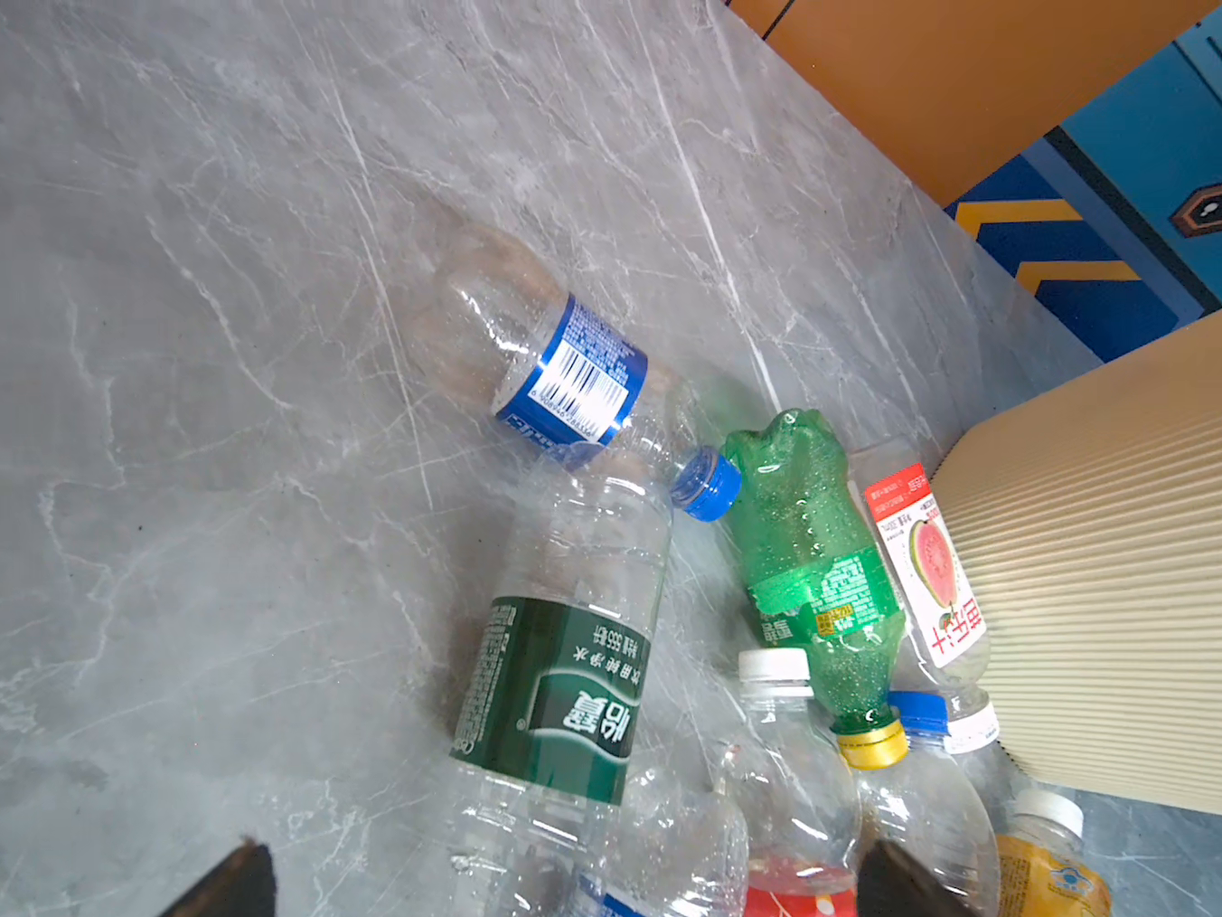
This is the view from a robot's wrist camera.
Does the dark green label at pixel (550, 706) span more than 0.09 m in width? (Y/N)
N
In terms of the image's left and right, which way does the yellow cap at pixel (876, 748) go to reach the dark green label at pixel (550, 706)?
left
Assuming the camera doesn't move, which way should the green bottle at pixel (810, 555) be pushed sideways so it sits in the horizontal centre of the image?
left
